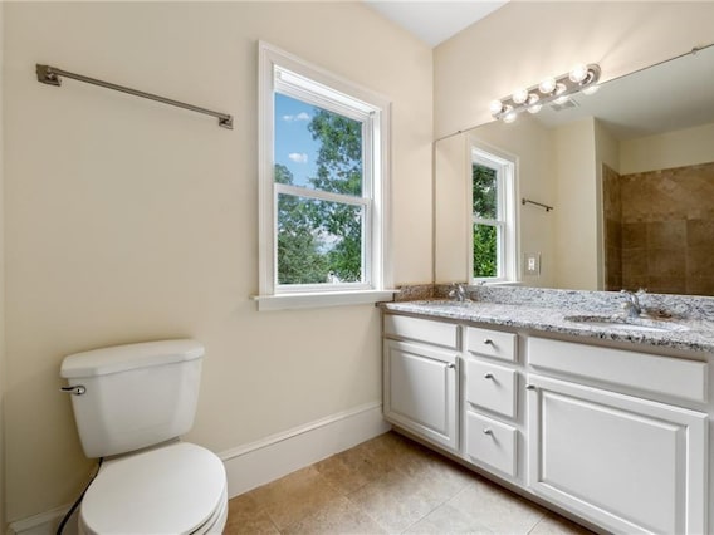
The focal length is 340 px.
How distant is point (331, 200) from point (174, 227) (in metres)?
0.84

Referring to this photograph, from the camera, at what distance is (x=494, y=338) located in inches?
60.8

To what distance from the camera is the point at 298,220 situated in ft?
6.15

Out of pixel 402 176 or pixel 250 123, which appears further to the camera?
pixel 402 176

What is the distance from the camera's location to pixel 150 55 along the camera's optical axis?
142cm

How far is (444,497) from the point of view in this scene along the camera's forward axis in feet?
5.13

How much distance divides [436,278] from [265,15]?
1811 mm

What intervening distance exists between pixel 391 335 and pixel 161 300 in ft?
4.05

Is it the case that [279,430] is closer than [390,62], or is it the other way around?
[279,430]

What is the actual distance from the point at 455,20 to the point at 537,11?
1.63ft

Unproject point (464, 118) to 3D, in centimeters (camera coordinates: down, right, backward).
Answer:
(-100, 73, -229)

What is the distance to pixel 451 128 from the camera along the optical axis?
7.75 feet

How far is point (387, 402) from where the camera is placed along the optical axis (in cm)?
211

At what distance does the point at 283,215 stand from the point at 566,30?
5.95 feet

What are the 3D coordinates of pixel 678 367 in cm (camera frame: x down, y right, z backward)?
(32, 102, -106)

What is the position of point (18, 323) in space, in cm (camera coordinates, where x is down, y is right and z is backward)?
(19, -112, -119)

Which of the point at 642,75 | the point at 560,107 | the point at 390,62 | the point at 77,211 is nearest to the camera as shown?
the point at 77,211

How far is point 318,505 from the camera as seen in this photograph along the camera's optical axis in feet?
5.05

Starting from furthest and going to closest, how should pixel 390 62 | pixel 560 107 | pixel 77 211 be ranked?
1. pixel 390 62
2. pixel 560 107
3. pixel 77 211

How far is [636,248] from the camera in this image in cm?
163

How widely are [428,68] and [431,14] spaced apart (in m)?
0.35

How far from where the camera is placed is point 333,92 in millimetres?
1949

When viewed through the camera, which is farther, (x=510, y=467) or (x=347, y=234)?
(x=347, y=234)
